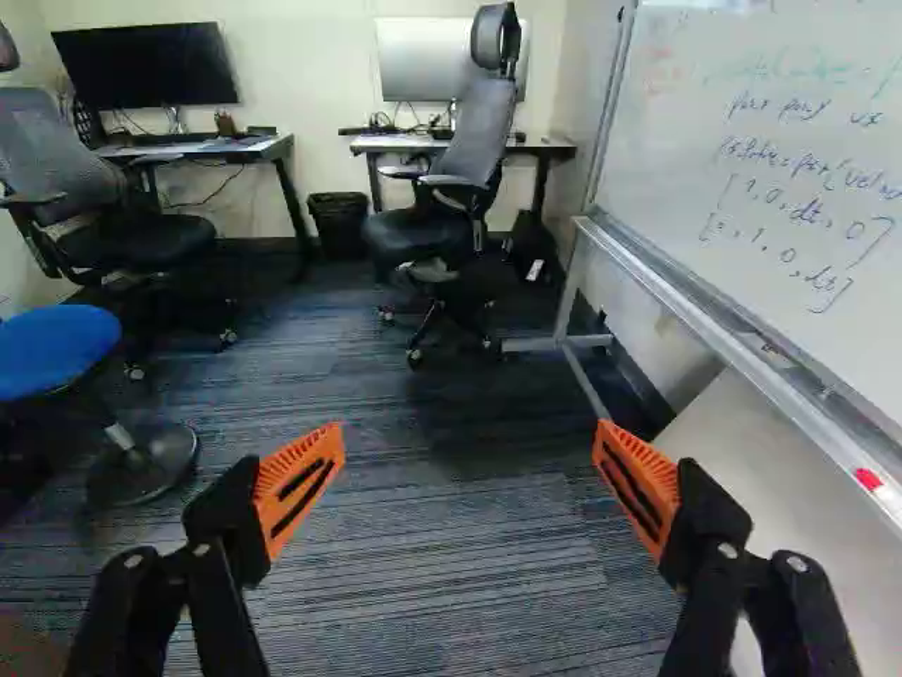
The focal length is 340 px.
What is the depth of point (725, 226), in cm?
65.8
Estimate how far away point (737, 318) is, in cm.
64.7
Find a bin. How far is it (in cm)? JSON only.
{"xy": [338, 223], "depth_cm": 223.0}
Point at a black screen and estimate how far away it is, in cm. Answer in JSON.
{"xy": [148, 68], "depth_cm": 165.8}
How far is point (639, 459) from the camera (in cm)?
14.2
